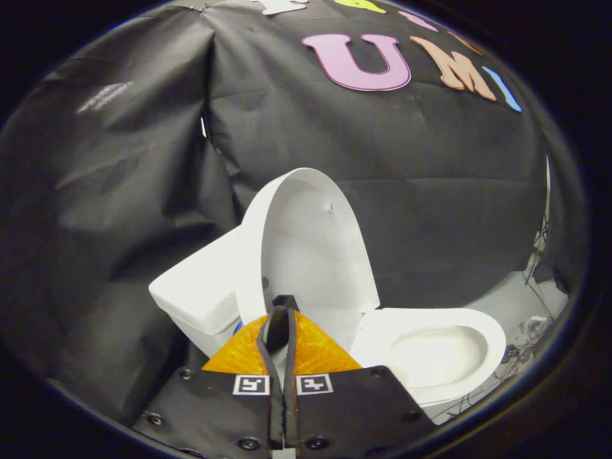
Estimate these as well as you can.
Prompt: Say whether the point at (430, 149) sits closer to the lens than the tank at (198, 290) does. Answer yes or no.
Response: No

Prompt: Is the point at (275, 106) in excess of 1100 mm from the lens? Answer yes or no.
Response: No

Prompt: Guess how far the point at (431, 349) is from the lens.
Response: 320 mm

